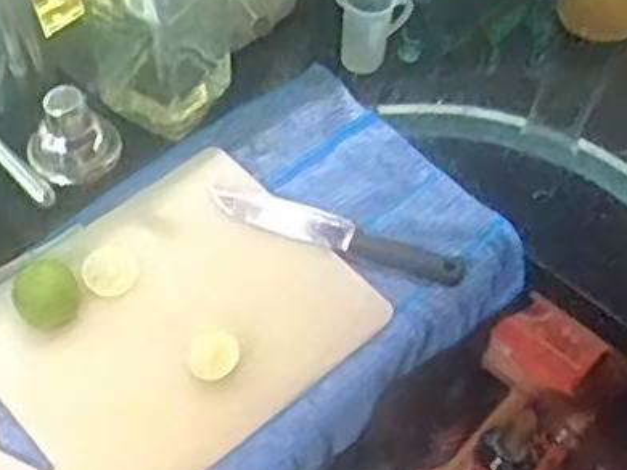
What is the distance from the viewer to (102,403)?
723 mm

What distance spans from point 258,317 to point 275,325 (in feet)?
0.057

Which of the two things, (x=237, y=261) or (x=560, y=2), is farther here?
(x=560, y=2)

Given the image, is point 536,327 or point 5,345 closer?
point 5,345

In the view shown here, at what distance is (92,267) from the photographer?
80.0 cm

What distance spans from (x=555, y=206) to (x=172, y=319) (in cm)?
67.9

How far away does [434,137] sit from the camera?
1.330 metres

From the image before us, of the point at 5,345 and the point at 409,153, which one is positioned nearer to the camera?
the point at 5,345

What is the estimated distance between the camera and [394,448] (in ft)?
4.633

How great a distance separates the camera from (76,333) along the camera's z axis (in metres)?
0.753

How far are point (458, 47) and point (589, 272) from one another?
1.179ft

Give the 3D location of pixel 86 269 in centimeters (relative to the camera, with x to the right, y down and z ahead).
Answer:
(-20.3, 3.1, 79.9)

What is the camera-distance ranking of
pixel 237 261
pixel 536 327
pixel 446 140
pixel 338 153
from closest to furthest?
pixel 237 261, pixel 338 153, pixel 536 327, pixel 446 140

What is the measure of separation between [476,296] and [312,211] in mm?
170

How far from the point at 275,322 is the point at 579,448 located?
21.95 inches

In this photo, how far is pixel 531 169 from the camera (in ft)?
4.183

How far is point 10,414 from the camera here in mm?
720

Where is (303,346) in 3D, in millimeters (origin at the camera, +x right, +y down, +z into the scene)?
(-9, 94, 758)

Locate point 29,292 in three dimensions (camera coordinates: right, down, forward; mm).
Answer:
(-238, 48, 748)

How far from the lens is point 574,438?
1109 millimetres

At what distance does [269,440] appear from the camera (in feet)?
2.381

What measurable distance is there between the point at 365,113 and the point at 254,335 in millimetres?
281

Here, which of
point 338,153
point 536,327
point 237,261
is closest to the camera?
point 237,261
